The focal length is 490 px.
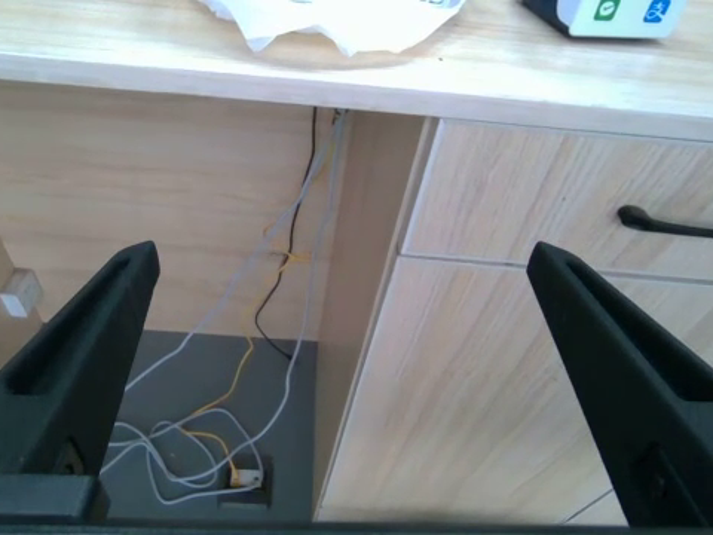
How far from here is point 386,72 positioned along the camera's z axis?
344 millimetres

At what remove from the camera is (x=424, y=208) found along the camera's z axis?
15.78 inches

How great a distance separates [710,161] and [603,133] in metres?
0.087

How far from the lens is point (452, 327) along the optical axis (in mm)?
512

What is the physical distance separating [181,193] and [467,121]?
0.768 metres

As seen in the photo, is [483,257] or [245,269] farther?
[245,269]

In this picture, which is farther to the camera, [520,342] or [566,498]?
[566,498]

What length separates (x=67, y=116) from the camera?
2.820ft

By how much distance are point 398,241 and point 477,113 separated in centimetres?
13.0

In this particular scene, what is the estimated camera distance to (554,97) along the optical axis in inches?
13.67

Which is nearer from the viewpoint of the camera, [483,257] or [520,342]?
[483,257]

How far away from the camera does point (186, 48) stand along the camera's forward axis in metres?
0.337

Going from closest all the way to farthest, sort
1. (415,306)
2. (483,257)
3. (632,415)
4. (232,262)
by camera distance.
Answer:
(632,415), (483,257), (415,306), (232,262)

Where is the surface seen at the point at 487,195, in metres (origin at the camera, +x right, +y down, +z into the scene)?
(0.099, -0.054, 0.394)

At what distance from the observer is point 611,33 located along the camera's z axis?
0.436 meters

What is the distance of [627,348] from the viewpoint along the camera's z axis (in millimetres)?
99

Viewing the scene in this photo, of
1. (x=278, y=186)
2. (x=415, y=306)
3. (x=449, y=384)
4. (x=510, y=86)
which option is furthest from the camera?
(x=278, y=186)

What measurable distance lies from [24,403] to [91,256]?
1.172m

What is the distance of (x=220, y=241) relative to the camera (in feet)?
3.528

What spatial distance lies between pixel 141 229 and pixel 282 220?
0.312 m

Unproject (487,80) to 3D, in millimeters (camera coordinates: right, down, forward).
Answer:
(89, -127, 354)

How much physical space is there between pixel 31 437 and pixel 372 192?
1.712 feet

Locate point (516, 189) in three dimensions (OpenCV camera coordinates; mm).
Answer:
(120, -58, 392)
